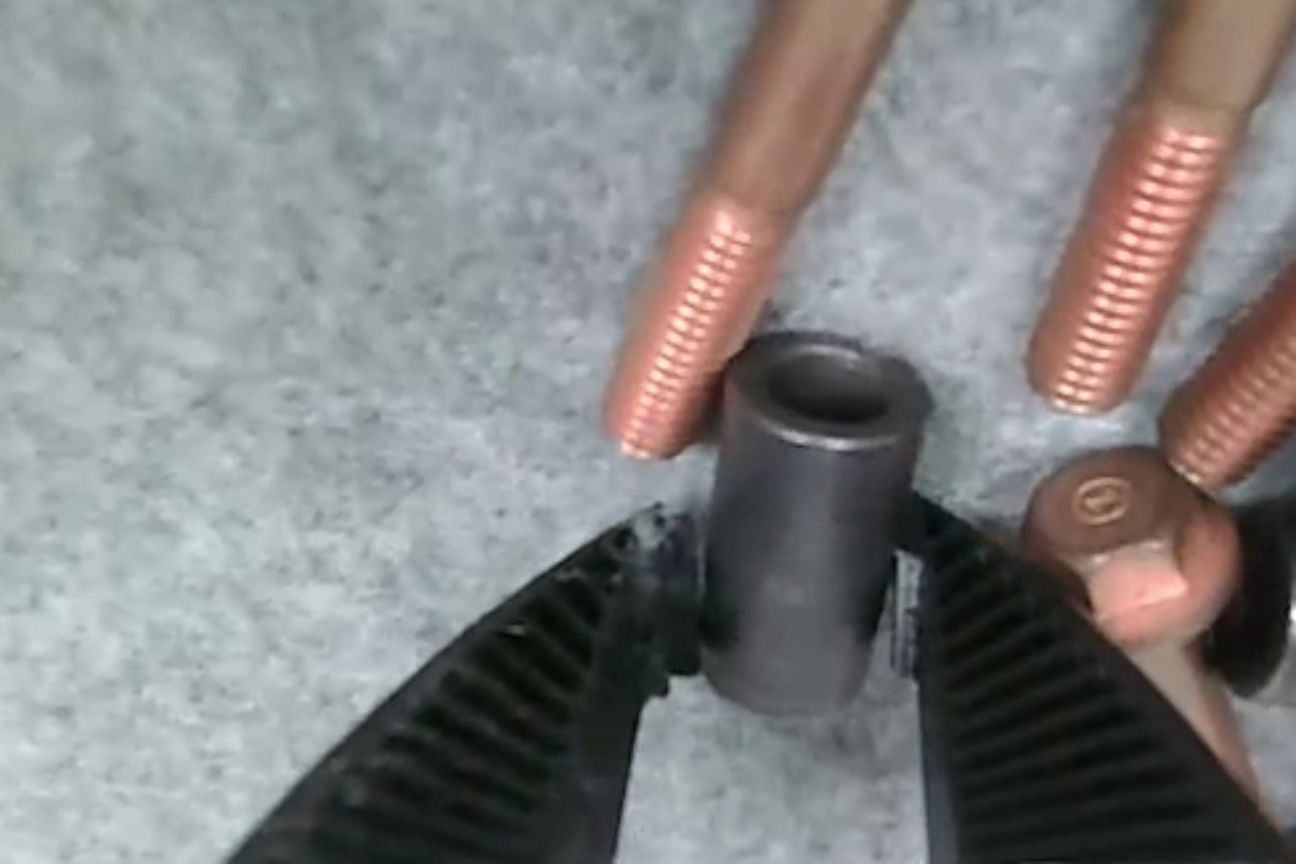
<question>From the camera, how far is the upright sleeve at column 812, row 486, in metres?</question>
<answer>From where the picture was taken, the upright sleeve at column 812, row 486 is about 0.118 metres away.</answer>
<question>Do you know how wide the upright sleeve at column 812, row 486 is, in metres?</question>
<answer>The true width of the upright sleeve at column 812, row 486 is 0.020 metres.</answer>
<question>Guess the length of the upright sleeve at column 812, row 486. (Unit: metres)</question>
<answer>Measured along its longest side, the upright sleeve at column 812, row 486 is about 0.041 metres.</answer>
